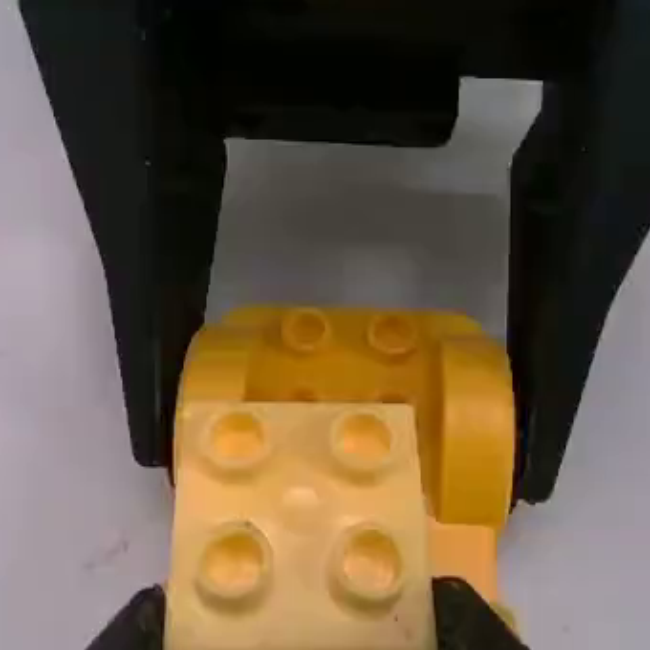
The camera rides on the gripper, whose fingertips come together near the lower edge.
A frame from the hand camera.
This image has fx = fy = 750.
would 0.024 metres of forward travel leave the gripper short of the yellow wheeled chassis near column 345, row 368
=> Yes
